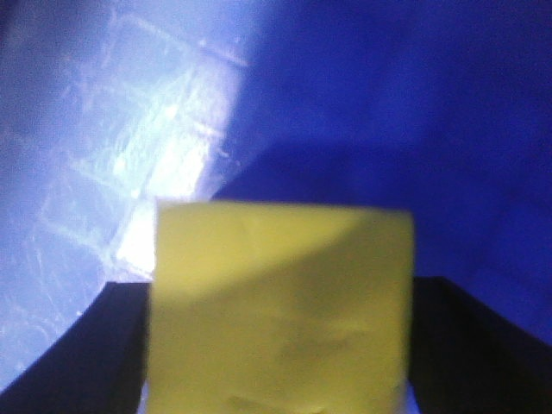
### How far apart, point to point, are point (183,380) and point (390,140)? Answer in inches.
3.4

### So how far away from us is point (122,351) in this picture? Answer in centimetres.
7.5

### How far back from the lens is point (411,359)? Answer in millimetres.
90

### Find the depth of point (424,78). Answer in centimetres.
12.4

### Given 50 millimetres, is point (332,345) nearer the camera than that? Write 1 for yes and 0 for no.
0

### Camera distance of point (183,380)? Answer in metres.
0.084

